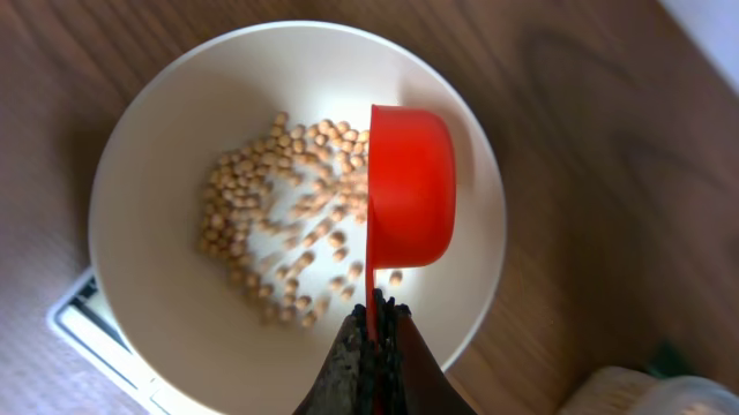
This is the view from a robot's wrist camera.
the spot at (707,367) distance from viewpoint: 30.1 cm
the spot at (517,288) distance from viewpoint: 27.4 cm
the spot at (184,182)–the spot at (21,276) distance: 14.2 cm
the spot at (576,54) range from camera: 27.7 cm
